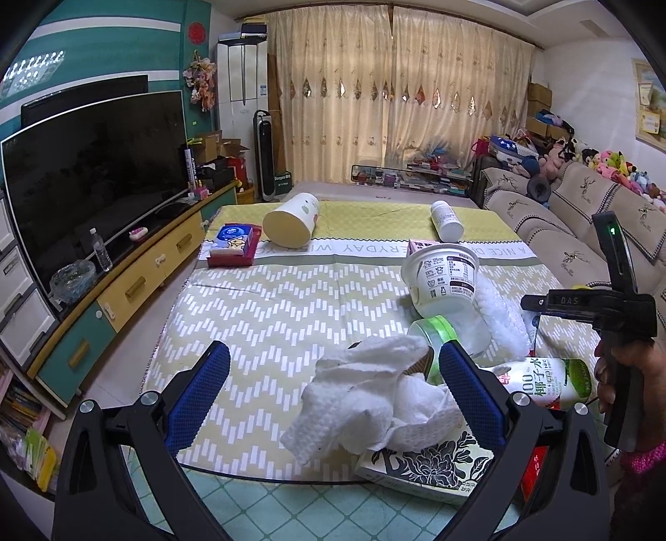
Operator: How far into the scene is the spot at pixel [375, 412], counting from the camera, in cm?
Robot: 11.5 cm.
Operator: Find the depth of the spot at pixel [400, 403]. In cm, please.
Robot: 14.7 cm.
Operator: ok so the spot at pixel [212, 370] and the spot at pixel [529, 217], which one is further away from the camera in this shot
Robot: The spot at pixel [529, 217].
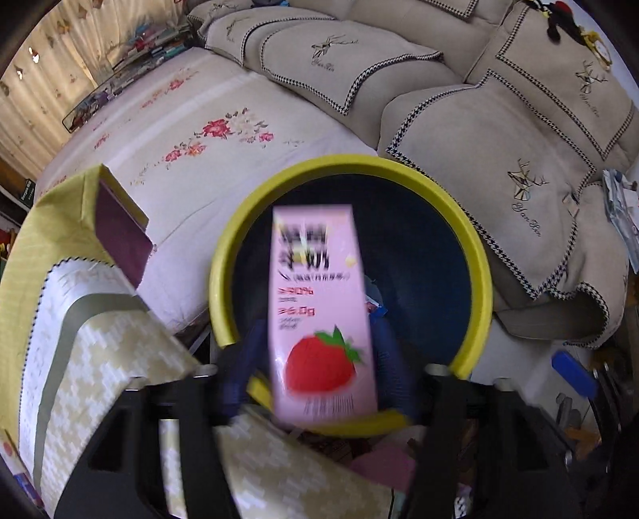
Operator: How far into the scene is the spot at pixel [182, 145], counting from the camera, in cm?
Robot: 81.9 cm.
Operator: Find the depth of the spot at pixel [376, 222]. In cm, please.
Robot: 25.7 cm.
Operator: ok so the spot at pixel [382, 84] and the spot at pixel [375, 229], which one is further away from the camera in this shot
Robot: The spot at pixel [382, 84].
